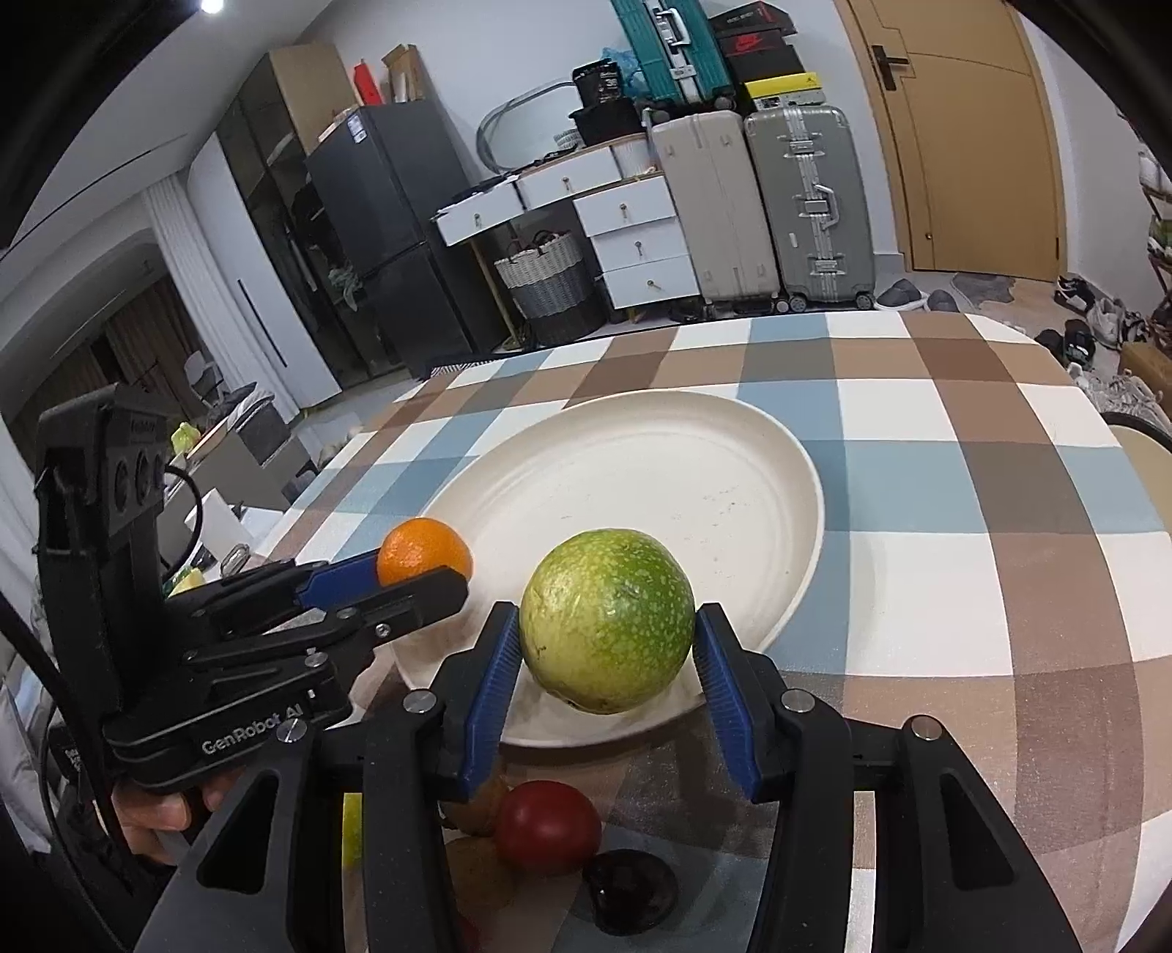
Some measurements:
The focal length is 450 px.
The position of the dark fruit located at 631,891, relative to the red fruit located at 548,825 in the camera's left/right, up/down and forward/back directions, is 22 millimetres right, 11 millimetres down and 16 millimetres back.
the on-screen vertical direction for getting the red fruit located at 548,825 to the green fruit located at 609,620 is up
